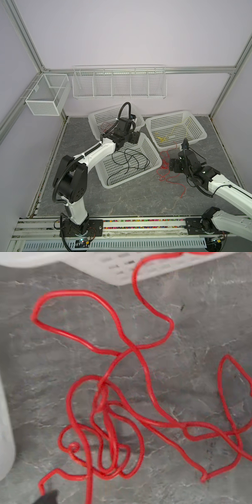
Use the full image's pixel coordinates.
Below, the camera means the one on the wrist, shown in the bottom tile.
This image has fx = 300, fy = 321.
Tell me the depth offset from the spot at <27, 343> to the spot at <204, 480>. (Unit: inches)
-2.2
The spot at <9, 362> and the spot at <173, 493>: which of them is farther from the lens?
spot at <9, 362>
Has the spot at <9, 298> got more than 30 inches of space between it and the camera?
No
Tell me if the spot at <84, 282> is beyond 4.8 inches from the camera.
Yes
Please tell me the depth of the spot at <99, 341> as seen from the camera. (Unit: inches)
9.3
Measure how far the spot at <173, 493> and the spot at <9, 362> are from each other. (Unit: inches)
6.0
